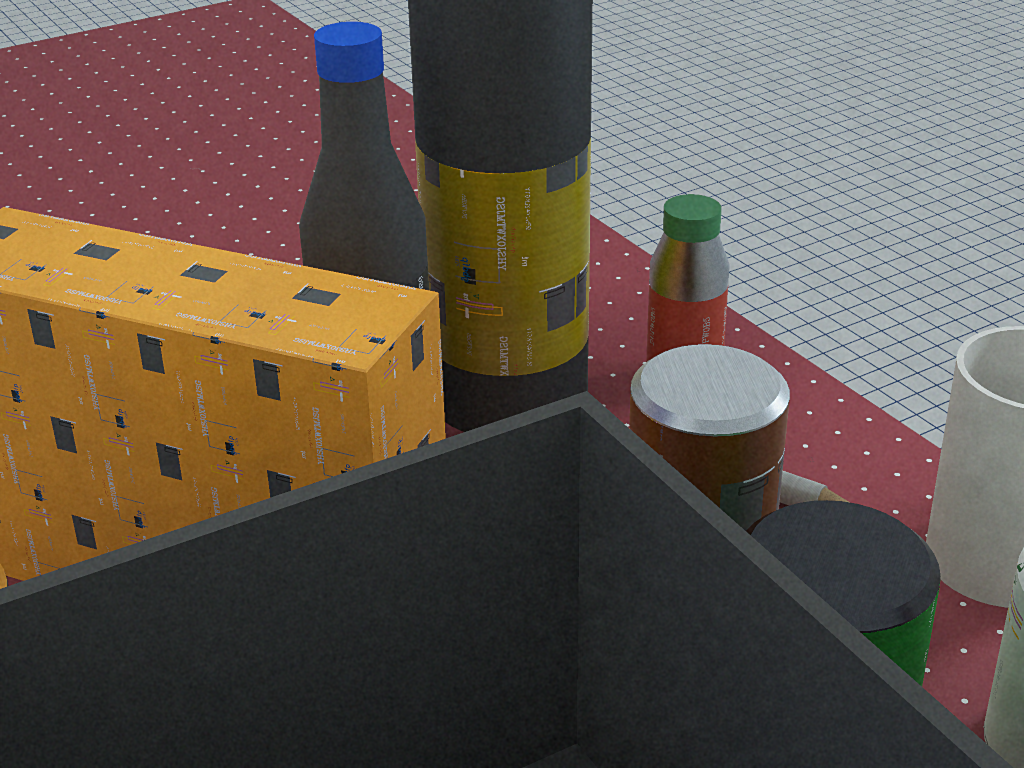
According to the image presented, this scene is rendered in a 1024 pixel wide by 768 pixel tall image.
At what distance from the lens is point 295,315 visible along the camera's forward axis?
2.028 feet

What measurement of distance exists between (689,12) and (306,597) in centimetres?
359.8

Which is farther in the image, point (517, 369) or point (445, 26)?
point (517, 369)

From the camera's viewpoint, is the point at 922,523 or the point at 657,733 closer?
the point at 657,733

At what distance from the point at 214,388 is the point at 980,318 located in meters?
2.244

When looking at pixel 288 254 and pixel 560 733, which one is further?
pixel 288 254

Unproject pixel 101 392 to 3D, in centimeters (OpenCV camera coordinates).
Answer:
(-17.0, 0.4, 64.6)

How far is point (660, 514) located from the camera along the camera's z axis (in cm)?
52.0

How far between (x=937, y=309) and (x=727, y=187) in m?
0.576

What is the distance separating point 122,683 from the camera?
50.4 centimetres

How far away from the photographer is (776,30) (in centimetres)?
382.5

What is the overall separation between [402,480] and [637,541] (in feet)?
0.279

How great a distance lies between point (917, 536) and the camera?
58.0 cm

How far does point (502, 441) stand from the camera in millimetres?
538

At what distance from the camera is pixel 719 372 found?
25.77 inches

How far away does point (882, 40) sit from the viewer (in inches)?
147.92

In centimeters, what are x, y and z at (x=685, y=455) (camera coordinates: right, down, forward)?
(7.0, 2.9, 63.2)

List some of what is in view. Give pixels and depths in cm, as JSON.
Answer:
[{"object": "bottle", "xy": [688, 277], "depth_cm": 80.9}]
